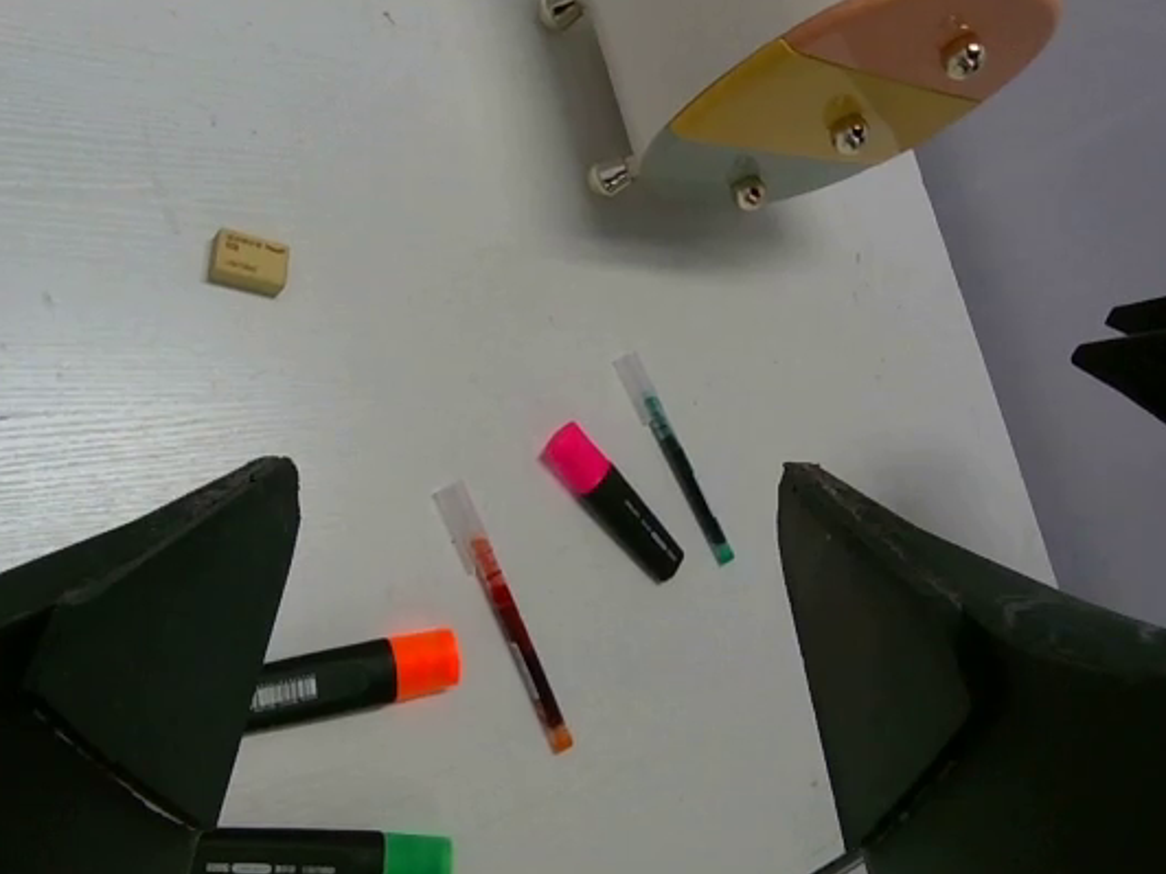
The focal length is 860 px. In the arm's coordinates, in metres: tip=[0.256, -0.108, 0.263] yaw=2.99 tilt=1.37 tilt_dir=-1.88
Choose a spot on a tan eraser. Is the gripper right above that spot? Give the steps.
Tan eraser: pixel (246, 263)
Spot straight below the gripper: (159, 640)
Gap right in the image ≈ 0.002 m
Gap up in the image ≈ 0.164 m
Image right, in the arm's axes = (cos(yaw), sin(yaw)) = (cos(2.99), sin(2.99)) = (-0.989, 0.151)
Image up, in the arm's axes = (-sin(yaw), cos(yaw)) = (-0.151, -0.989)
Move = gap right × image right + gap up × image up = 0.002 × (-0.989, 0.151) + 0.164 × (-0.151, -0.989) = (-0.027, -0.162) m
New position = tip + move = (0.256, -0.108) + (-0.027, -0.162) = (0.229, -0.270) m
Distance to move = √((-0.027)² + (-0.162)²) = 0.164 m
Lined up (within 0.02 m)? 0.164 ≥ 0.02, so no
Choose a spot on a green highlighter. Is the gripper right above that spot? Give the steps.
Green highlighter: pixel (242, 861)
Spot straight below the gripper: (159, 640)
Gap right in the image ≈ 0.041 m
Gap up in the image ≈ -0.078 m
Image right, in the arm's axes = (cos(yaw), sin(yaw)) = (cos(2.99), sin(2.99)) = (-0.989, 0.151)
Image up, in the arm's axes = (-sin(yaw), cos(yaw)) = (-0.151, -0.989)
Move = gap right × image right + gap up × image up = 0.041 × (-0.989, 0.151) + (-0.078) × (-0.151, -0.989) = (-0.029, 0.083) m
New position = tip + move = (0.256, -0.108) + (-0.029, 0.083) = (0.227, -0.025) m
Distance to move = √((-0.029)² + 0.083²) = 0.088 m
Lined up (within 0.02 m)? 0.088 ≥ 0.02, so no
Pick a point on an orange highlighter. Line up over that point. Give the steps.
Orange highlighter: pixel (378, 671)
Spot straight below the gripper: (159, 640)
Gap right in the image ≈ 0.086 m
Gap up in the image ≈ -0.006 m
Image right, in the arm's axes = (cos(yaw), sin(yaw)) = (cos(2.99), sin(2.99)) = (-0.989, 0.151)
Image up, in the arm's axes = (-sin(yaw), cos(yaw)) = (-0.151, -0.989)
Move = gap right × image right + gap up × image up = 0.086 × (-0.989, 0.151) + (-0.006) × (-0.151, -0.989) = (-0.084, 0.019) m
New position = tip + move = (0.256, -0.108) + (-0.084, 0.019) = (0.172, -0.089) m
Distance to move = √((-0.084)² + 0.019²) = 0.086 m
Lined up already (within 0.02 m)? 0.086 ≥ 0.02, so no
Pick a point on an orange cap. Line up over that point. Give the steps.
Orange cap: pixel (428, 658)
Spot straight below the gripper: (159, 640)
Gap right in the image ≈ 0.109 m
Gap up in the image ≈ 0.000 m
Image right, in the arm's axes = (cos(yaw), sin(yaw)) = (cos(2.99), sin(2.99)) = (-0.989, 0.151)
Image up, in the arm's axes = (-sin(yaw), cos(yaw)) = (-0.151, -0.989)
Move = gap right × image right + gap up × image up = 0.109 × (-0.989, 0.151) + 0.000 × (-0.151, -0.989) = (-0.108, 0.016) m
New position = tip + move = (0.256, -0.108) + (-0.108, 0.016) = (0.148, -0.092) m
Distance to move = √((-0.108)² + 0.016²) = 0.109 m
Lined up already (within 0.02 m)? 0.109 ≥ 0.02, so no
